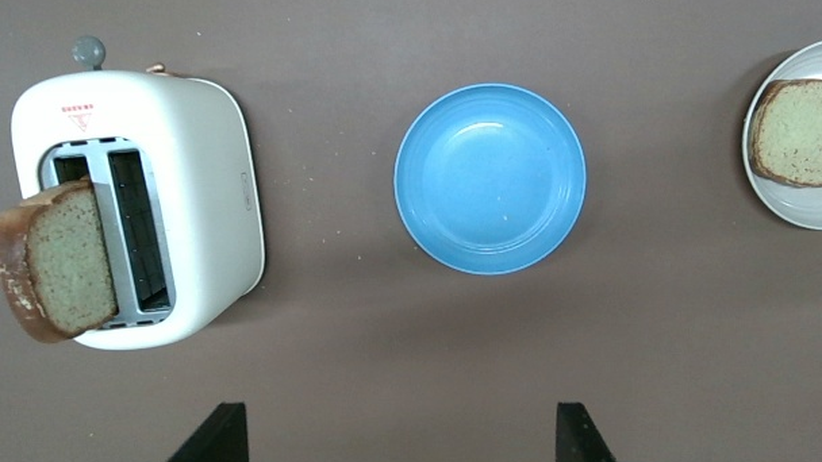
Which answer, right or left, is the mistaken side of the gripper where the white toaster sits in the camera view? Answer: right
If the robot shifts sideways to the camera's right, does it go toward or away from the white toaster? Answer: away from
